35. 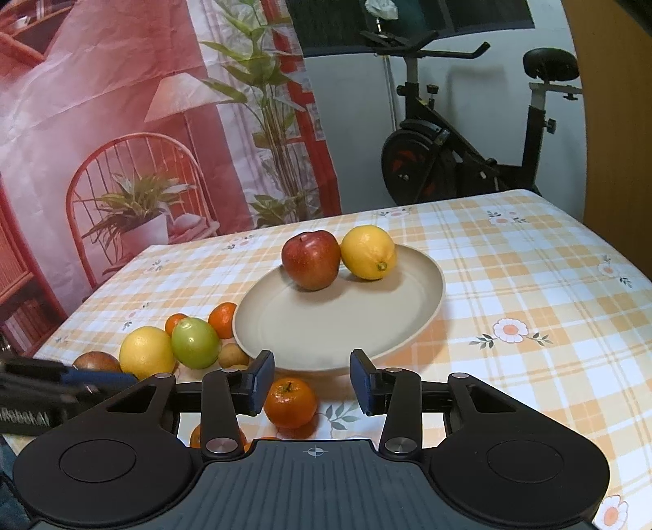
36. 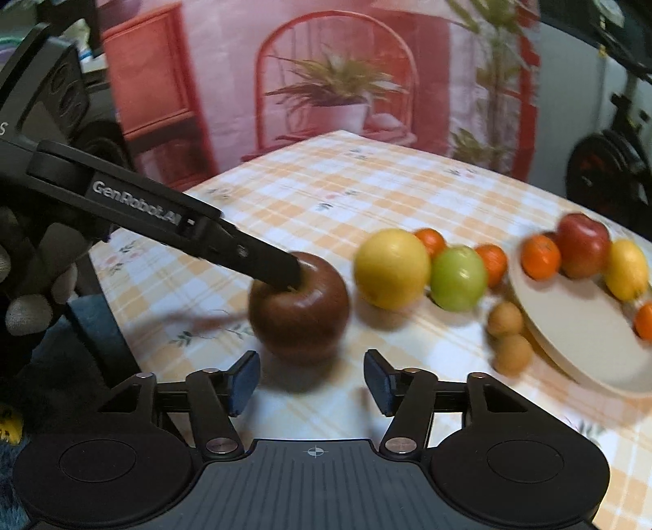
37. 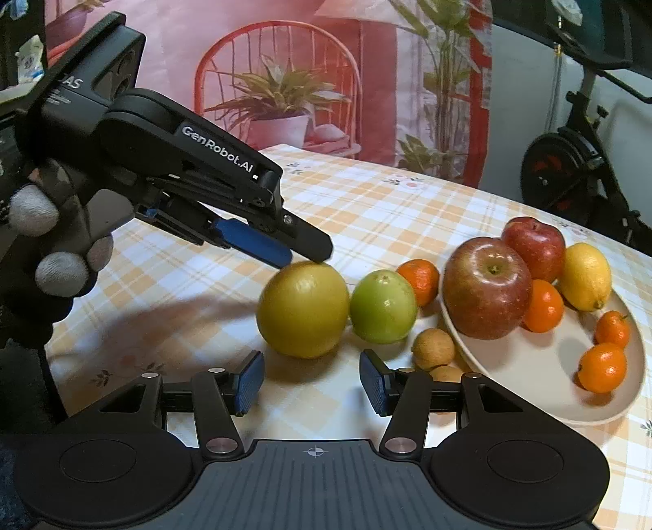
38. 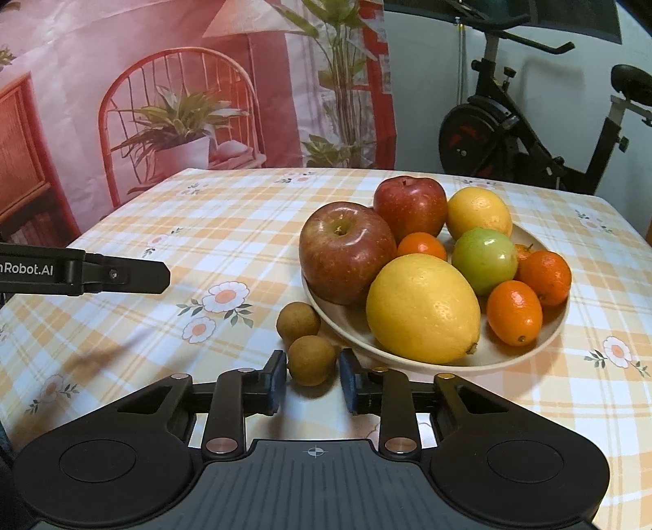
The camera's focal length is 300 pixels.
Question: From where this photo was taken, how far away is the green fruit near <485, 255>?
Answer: 16.8 centimetres

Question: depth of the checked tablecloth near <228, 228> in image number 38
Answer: 33.5 centimetres

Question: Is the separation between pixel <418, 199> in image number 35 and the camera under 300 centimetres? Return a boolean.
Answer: true

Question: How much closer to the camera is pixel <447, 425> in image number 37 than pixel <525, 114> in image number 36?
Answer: 53.2 centimetres

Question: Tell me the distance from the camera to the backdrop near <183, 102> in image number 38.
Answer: 57.8 centimetres

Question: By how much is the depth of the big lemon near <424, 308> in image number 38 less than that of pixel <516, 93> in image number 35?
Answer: 72.0 centimetres

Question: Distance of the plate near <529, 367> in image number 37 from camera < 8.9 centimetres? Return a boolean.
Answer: false

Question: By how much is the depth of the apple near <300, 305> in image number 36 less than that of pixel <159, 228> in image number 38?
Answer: 22.0 centimetres

